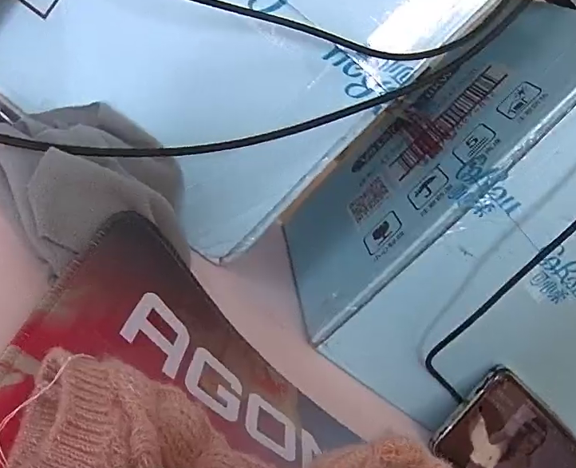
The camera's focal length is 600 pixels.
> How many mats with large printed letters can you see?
You can see one mat with large printed letters.
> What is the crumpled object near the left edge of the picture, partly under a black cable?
It is a piece of grey cloth.
> What's the 3D distance the mat at 189,343 to the spot at pixel 266,202?
~0.108 m
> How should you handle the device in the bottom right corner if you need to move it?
Grip it gently by its edges, avoid pressing on the screen, and take care not to tug the black cable beside it.
> Which sits further from the lens, the spot at pixel 304,73 or the grey cloth at 85,176?
the spot at pixel 304,73
> Calculate the distance from the spot at pixel 265,33 to the grey cloth at 85,176.
~0.121 m
